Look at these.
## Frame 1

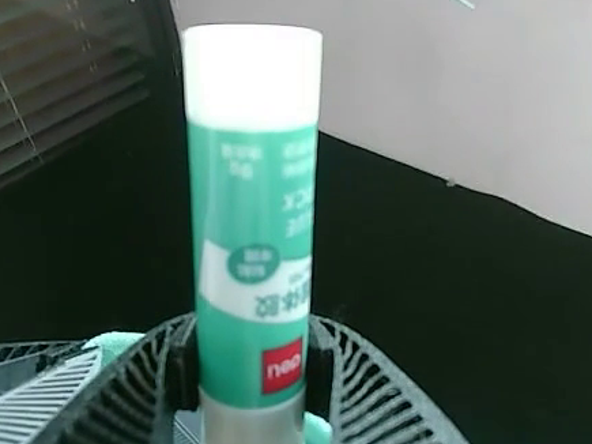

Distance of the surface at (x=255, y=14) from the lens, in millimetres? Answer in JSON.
{"result_mm": 588}
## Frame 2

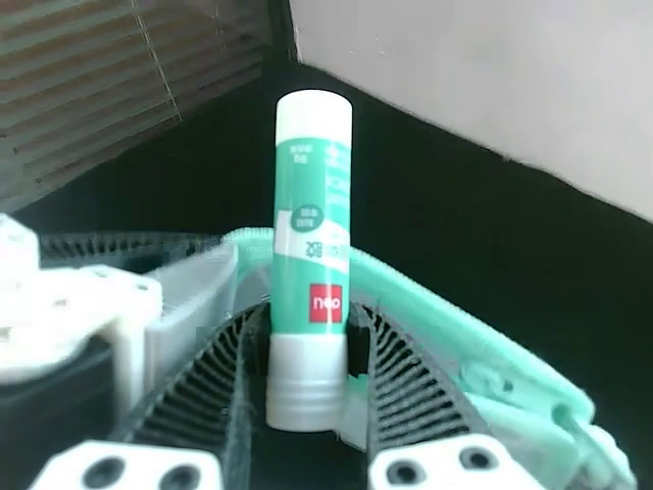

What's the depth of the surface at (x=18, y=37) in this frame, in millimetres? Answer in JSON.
{"result_mm": 446}
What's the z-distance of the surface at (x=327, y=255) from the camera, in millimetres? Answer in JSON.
{"result_mm": 126}
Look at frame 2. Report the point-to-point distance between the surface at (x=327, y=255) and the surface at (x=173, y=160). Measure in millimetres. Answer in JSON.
{"result_mm": 494}
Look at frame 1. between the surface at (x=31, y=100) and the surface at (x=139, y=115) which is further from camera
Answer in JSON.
{"result": "surface at (x=139, y=115)"}
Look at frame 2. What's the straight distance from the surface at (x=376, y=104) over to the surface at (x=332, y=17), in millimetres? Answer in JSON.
{"result_mm": 116}
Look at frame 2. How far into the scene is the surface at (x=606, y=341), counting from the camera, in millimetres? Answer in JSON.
{"result_mm": 358}
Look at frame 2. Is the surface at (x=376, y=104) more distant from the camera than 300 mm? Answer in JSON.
{"result": true}
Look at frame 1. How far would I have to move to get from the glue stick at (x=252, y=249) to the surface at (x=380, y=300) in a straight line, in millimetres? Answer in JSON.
{"result_mm": 418}
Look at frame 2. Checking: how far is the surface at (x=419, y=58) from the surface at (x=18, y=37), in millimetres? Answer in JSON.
{"result_mm": 407}
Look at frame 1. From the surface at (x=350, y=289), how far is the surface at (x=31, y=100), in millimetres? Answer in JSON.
{"result_mm": 365}
